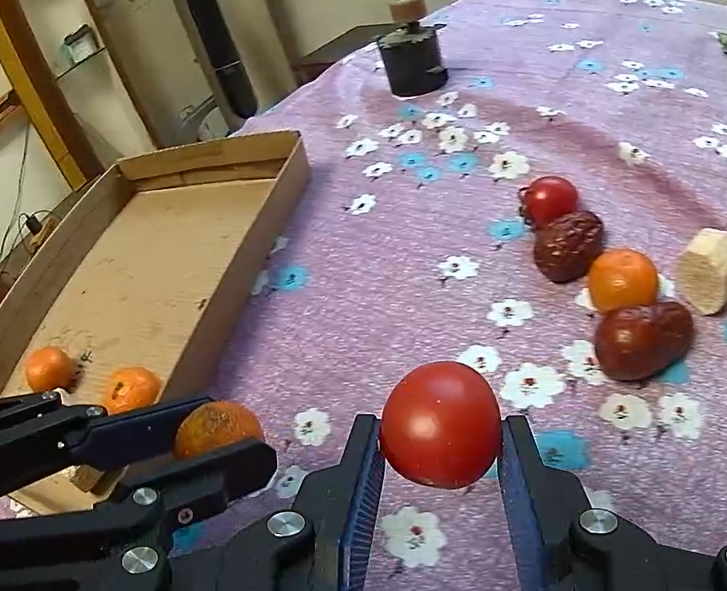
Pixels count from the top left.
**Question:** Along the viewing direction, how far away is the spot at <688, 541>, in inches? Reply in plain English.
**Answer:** The camera is separated from the spot at <688, 541> by 5.2 inches.

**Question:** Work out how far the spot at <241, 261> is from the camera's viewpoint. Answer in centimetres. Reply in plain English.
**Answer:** The spot at <241, 261> appears at a camera distance of 28.4 centimetres.

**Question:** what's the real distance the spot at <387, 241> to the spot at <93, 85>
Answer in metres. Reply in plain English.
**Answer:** Between the spot at <387, 241> and the spot at <93, 85>, the distance is 2.028 metres.

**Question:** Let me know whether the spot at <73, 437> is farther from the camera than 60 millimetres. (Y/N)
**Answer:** Y

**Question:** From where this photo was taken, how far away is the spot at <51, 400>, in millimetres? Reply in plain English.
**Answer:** The spot at <51, 400> sits 161 millimetres from the camera.

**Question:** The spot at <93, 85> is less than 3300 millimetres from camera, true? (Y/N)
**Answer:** Y

